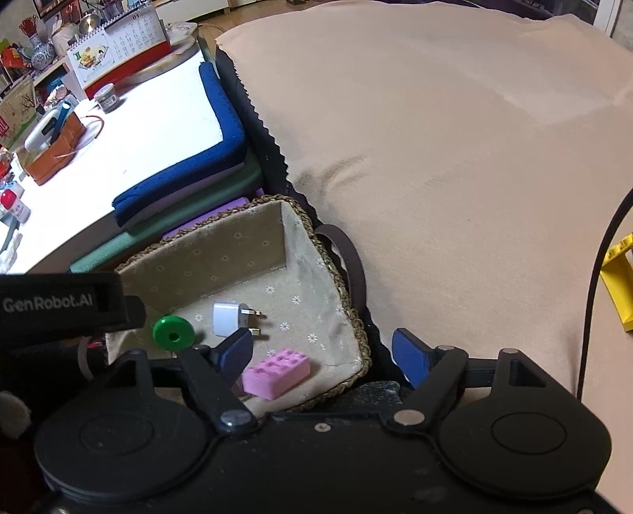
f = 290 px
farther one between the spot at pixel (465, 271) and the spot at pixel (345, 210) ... The spot at pixel (345, 210)
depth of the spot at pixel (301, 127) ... 11 in
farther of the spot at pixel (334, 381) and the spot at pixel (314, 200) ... The spot at pixel (314, 200)
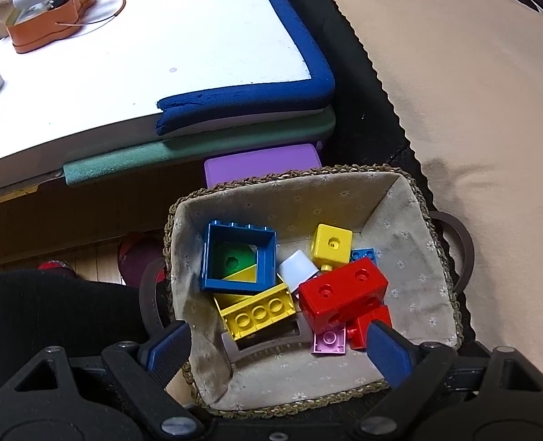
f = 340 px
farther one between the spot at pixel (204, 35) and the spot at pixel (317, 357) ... The spot at pixel (204, 35)
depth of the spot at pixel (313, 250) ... 13 in
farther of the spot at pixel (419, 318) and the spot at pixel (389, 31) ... The spot at pixel (389, 31)
